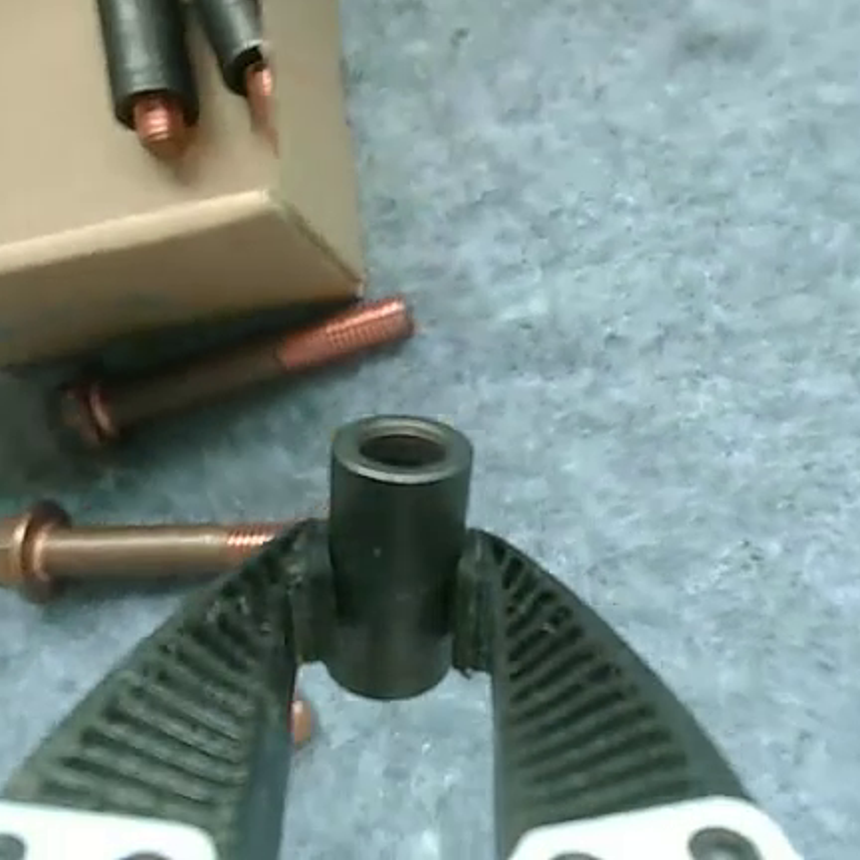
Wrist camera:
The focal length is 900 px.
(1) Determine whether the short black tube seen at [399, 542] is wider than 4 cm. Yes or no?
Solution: No
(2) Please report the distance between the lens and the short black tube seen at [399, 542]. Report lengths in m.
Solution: 0.112 m.
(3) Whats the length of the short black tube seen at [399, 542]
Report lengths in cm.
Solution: It's 3.8 cm long.
